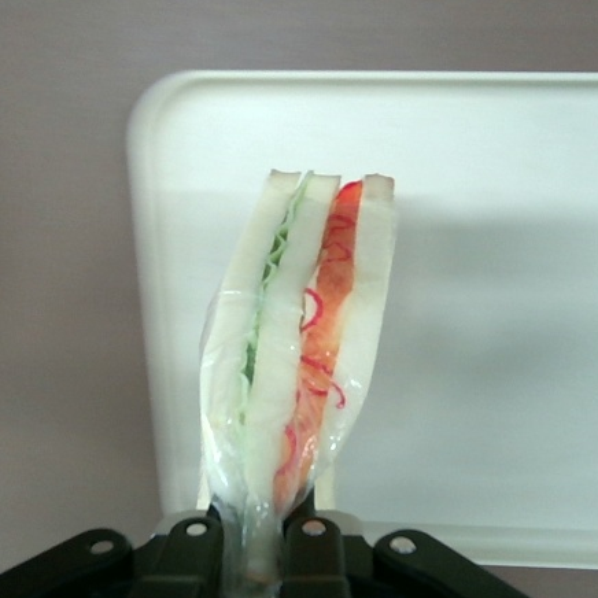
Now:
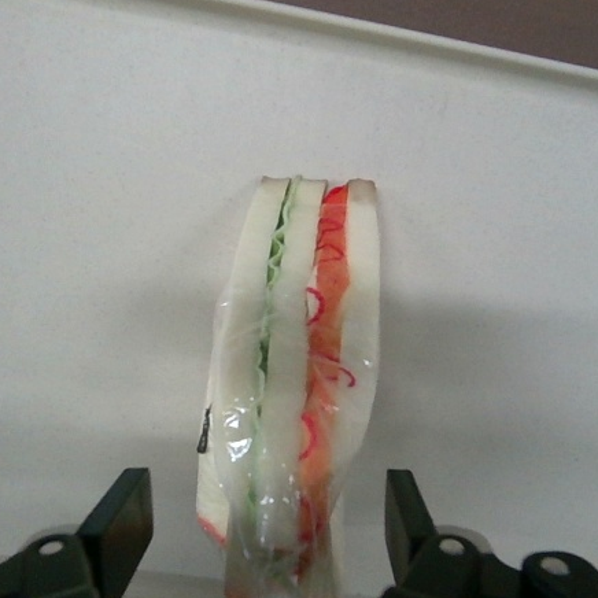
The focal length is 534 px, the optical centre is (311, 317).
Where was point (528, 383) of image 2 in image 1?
out of view
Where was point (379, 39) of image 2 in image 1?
[569, 79]
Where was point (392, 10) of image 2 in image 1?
[579, 52]
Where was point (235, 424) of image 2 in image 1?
moved
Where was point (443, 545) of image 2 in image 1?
on the gripper
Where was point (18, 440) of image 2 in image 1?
hidden
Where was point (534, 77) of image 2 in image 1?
out of view
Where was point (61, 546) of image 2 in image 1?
on the gripper
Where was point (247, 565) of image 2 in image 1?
moved
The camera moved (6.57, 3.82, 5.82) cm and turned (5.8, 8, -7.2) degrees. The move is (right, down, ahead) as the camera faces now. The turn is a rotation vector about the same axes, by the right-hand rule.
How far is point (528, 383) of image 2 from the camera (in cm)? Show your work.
Same point in image 1: out of view, so can't triangulate
Estimated depth: about 23.6 cm
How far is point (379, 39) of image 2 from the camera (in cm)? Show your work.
Same point in image 1: (569, 79)
Lens distortion: small
With the camera's turn undone = (569, 79) rotated by (-5.8, -8, 7.2) degrees = (497, 179)
Disparity in y = 179 - 39 = 140 px
Pixels from centre = 179 - 317 = -138 px
Depth = (focal length * move down - pixels from centre * move ahead) / disparity = (534 * 3.82 - (-138) * 5.82) / 140 = (2039.88 - (-803.16)) / 140 = 2843.04 / 140 = 20.3 cm
